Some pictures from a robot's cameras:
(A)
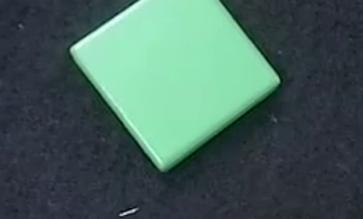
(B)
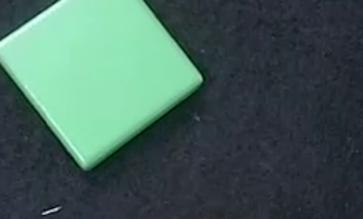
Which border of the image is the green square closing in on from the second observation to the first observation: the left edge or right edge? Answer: right edge
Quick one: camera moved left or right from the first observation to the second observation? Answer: right
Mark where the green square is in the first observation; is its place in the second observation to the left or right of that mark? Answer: left
